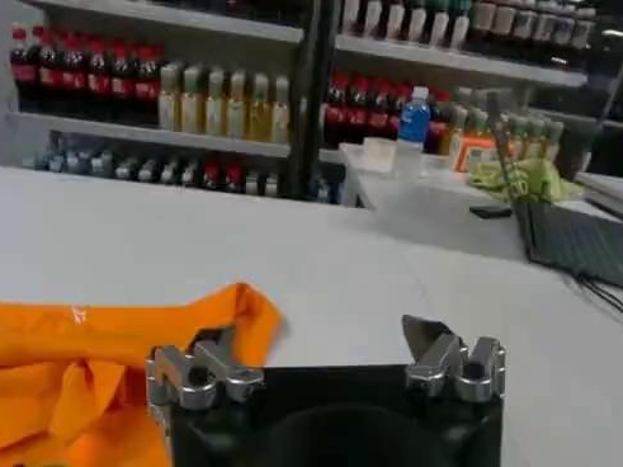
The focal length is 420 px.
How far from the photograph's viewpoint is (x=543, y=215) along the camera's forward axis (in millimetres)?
814

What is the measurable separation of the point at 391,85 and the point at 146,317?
1288 mm

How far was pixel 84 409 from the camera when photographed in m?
0.261

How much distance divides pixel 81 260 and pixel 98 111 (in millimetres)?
1092

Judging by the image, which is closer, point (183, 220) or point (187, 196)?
point (183, 220)

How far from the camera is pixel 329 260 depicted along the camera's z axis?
21.50 inches

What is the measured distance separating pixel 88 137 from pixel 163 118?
1.360 ft

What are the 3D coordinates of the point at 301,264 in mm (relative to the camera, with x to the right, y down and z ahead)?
(-13, 39, 523)

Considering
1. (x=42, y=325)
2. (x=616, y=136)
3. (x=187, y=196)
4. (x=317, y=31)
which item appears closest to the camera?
(x=42, y=325)

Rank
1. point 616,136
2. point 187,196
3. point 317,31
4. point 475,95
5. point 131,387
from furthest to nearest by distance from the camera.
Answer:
1. point 616,136
2. point 475,95
3. point 317,31
4. point 187,196
5. point 131,387

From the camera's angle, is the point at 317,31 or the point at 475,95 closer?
the point at 317,31

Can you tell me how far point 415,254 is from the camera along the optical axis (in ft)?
1.979

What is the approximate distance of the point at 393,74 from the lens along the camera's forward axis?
5.191 feet

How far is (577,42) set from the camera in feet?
4.629

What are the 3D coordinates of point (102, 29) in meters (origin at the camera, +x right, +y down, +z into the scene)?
(-0.758, -0.735, 1.520)

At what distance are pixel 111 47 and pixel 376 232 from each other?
1.149 metres

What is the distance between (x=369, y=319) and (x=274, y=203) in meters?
0.330

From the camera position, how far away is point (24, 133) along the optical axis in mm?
1437

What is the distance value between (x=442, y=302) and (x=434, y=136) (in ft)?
3.641

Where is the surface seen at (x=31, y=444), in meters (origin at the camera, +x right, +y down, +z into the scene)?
(-0.172, 0.129, 0.252)

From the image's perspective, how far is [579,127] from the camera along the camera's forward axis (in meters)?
1.463

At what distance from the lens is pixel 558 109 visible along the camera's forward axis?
61.11 inches

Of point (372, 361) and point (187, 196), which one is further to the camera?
point (187, 196)
